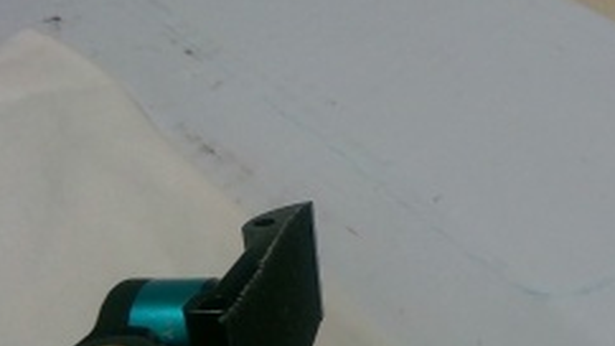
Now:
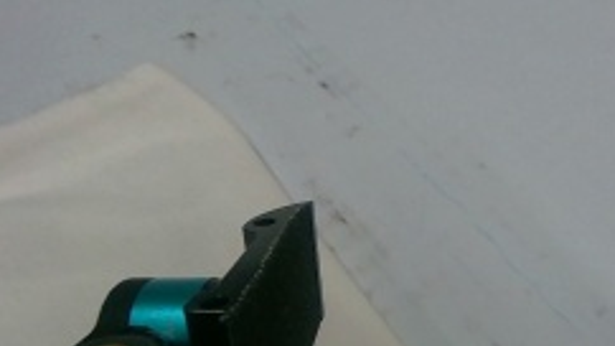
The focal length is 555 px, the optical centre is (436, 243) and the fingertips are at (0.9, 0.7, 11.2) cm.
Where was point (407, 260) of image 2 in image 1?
[271, 176]
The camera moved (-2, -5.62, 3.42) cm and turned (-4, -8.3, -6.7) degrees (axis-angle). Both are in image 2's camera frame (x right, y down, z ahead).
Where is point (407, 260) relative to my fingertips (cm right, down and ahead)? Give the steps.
In image 1: (271, 176)
Lens distortion: small
Corrected for the turn = (271, 176) rotated by (4, 8.3, 6.7) degrees = (365, 125)
Parallax in y = 125 - 260 = -135 px
Pixels from centre = 125 - 243 = -118 px
Depth = (focal length · move down - pixels from centre · move ahead) / parallax = (555 · (-5.62) - (-118) · 3.42) / (-135) = (-3119.1 - (-403.56)) / (-135) = -2715.54 / (-135) = 20.1 cm
Right of the camera = (x - centre x) · depth / focal length = (407 - 436) · 20.1 / 555 = -1.1 cm
Down from the camera = (y - centre y) · depth / focal length = (260 - 243) · 20.1 / 555 = 0.6 cm
Offset = (right, down, depth) - fingertips = (-1.1, 0.6, 20.1) - (0.9, 0.7, 11.2) = (-2.0, -0.1, 8.9) cm
Would the fingertips close on that exact spot? no
